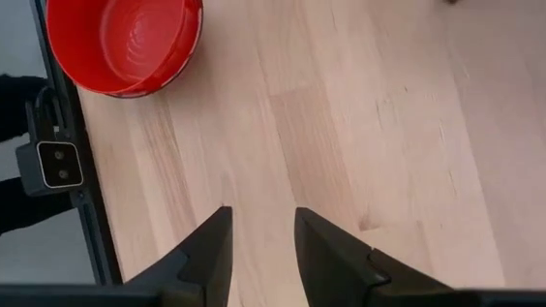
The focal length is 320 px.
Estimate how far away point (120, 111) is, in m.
0.318
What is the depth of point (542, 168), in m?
0.235
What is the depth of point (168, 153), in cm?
30.7
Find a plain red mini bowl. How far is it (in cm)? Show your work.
Pixel: (124, 42)
Opposite edges: (52, 48), (194, 48)
Apparent span = 194 − 52 = 142 px
Actual span ≈ 11.3 cm
Depth = focal length × actual span / apparent span = 320 × 11.3 / 142 = 25.5 cm
